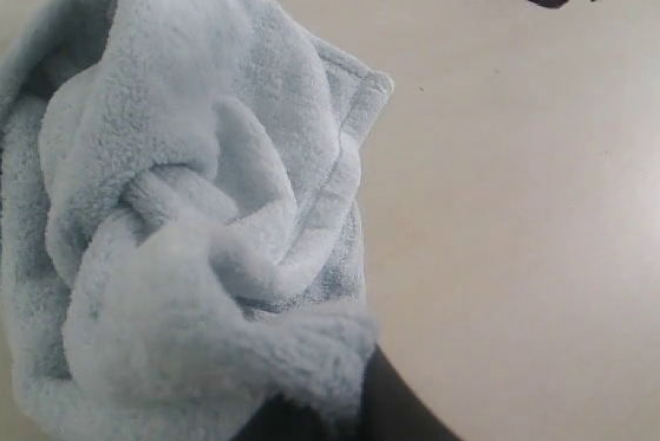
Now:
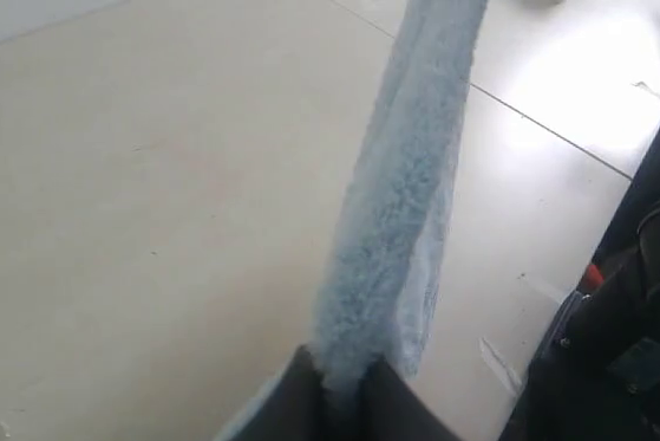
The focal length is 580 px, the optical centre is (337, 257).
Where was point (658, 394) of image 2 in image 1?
out of view
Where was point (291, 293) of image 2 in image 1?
[560, 189]
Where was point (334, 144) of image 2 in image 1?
[650, 29]
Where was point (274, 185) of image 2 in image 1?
[567, 52]
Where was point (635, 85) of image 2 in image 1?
out of view
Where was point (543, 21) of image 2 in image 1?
out of view
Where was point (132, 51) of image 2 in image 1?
out of view
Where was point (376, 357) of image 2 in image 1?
on the gripper
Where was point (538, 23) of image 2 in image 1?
out of view
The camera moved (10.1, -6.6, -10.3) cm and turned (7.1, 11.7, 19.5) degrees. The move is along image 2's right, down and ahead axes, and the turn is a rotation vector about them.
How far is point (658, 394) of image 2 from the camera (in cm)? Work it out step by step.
Match in image 1: out of view, so can't triangulate
Estimated depth ≈ 54.8 cm
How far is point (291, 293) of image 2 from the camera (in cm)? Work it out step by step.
Match in image 1: (560, 189)
Lens distortion: small
Corrected for the turn = (560, 189) rotated by (-7.1, -11.7, -19.5) degrees = (411, 215)
Disparity in x = 411 - 291 = 120 px
Pixels from centre = 411 - 337 = 74 px
Depth = (focal length · move right - pixels from centre · move ahead) / disparity = (580 · 10.1 - 74 · (-10.3)) / 120 = (5858 - (-762.2)) / 120 = 6620.2 / 120 = 55.2 cm
